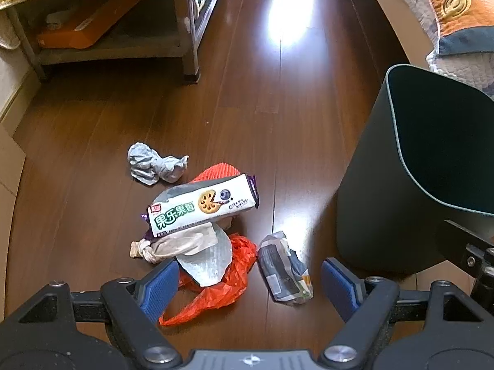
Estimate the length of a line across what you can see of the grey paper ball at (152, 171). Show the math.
True size ≈ 6.2 cm
Edge pixels: (149, 186), (158, 154)
Size in the image = √((158 − 149)² + (186 − 154)²) = 33 px
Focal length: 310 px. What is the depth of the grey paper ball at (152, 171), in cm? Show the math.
Distance from the camera = focal length × true size ÷ size in the image = 310 × 6.2 ÷ 33 = 58.2 cm
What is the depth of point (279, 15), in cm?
86.2
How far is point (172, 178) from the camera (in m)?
0.54
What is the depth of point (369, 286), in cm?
9.7
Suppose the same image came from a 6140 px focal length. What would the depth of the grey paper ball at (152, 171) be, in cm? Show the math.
Distance from the camera = focal length × true size ÷ size in the image = 6140 × 6.2 ÷ 33 = 1153.6 cm
